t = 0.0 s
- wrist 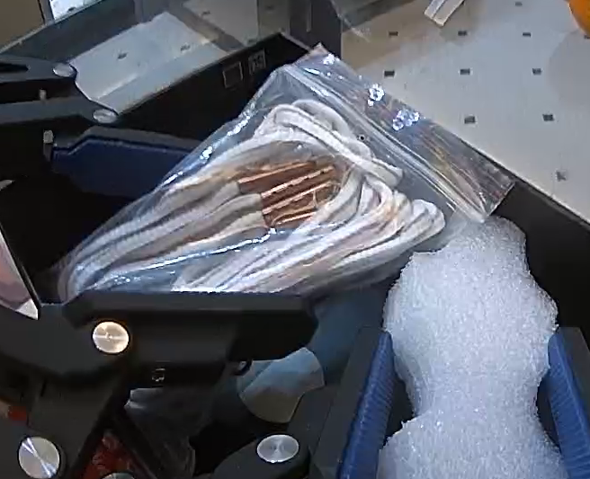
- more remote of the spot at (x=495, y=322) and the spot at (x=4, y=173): The spot at (x=4, y=173)
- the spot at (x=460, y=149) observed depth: 14.4 centimeters
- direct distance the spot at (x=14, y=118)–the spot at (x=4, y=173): 1.6 centimeters
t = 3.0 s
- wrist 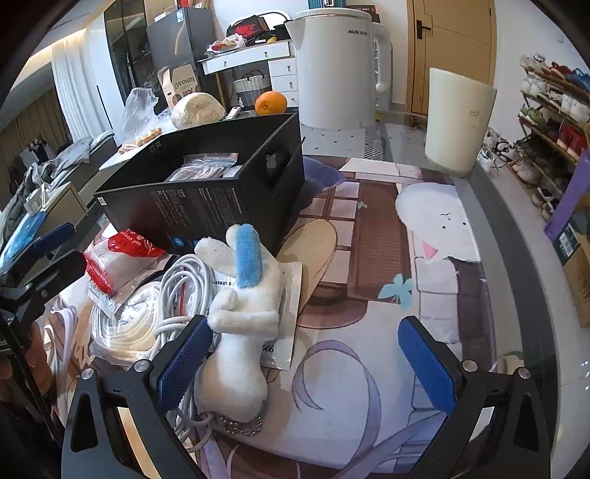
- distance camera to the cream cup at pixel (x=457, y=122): 17.2 centimeters
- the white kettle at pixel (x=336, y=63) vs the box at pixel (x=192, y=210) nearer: The box
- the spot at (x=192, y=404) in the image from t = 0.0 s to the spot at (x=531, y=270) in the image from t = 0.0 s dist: 9.4 centimeters
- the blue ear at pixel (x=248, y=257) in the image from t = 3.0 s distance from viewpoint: 10.9 centimeters
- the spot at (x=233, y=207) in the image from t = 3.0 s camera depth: 11.7 centimeters
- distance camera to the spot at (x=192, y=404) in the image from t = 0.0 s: 12.9 centimeters
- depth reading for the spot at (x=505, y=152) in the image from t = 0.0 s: 25.0 centimeters
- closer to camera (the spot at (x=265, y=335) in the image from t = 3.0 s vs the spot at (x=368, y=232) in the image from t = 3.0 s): The spot at (x=265, y=335) in the image from t = 3.0 s
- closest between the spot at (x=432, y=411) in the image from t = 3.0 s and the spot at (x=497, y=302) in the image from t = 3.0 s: The spot at (x=432, y=411) in the image from t = 3.0 s
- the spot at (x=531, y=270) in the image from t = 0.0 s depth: 13.7 centimeters
